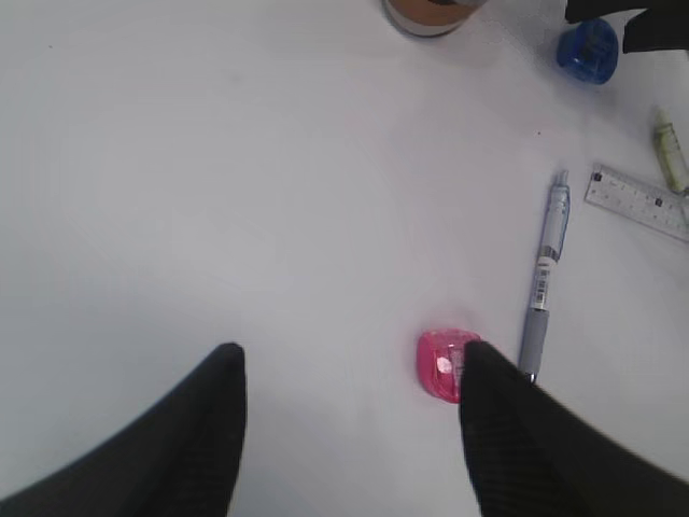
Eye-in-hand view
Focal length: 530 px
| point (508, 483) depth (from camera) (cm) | 9.1 |
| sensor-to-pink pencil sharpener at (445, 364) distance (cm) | 30.0 |
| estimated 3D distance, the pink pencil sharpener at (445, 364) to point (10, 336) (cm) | 22.1 |
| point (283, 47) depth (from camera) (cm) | 30.6 |
